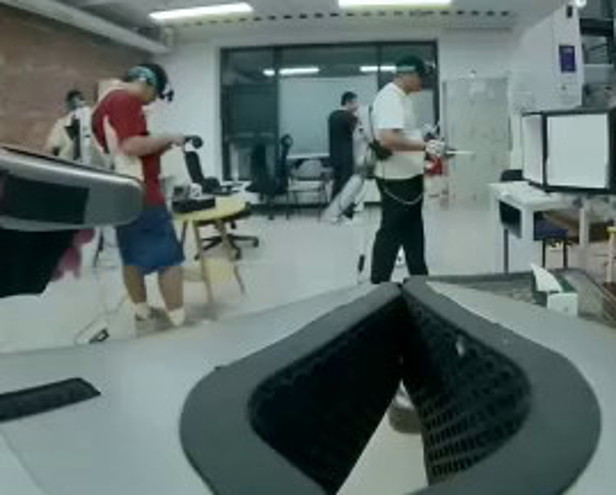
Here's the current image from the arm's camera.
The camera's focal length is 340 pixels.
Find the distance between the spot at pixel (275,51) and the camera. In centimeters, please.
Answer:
469.9 cm
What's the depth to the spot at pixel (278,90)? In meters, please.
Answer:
4.911 m
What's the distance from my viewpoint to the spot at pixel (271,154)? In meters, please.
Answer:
5.231 m
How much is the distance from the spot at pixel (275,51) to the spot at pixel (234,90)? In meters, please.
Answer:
0.888 m
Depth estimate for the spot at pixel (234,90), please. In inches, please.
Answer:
199.0 in
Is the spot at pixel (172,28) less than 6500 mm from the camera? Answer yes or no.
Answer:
yes
